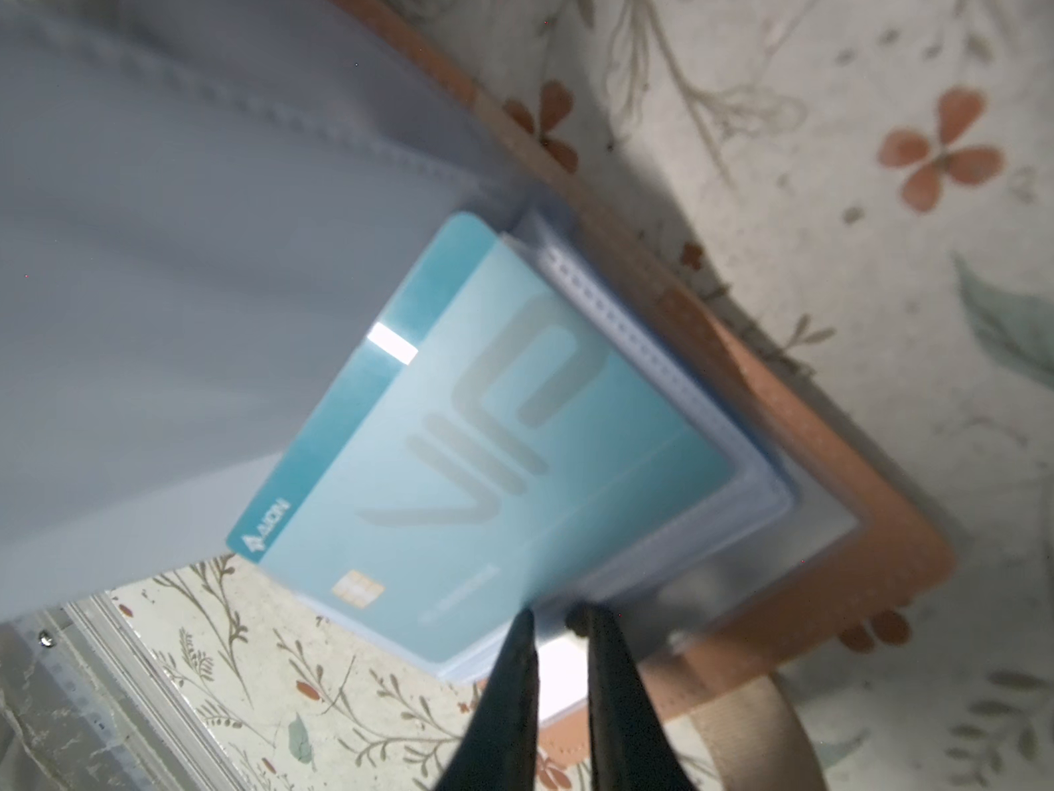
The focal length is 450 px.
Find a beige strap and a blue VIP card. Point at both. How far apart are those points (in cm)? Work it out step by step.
Beige strap: at (749, 726), depth ≈ 8.8 cm
Blue VIP card: at (488, 457), depth ≈ 7.4 cm
Offset across the image ≈ 7.2 cm
Depth offset = 8.8 − 7.4 = 1.4 cm
Distance = √(offset across the image² + depth offset²) = √(7.2² + 1.4²) = 7.3 cm
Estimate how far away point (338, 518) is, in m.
0.08
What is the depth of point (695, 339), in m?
0.07
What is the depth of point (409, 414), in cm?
7.0
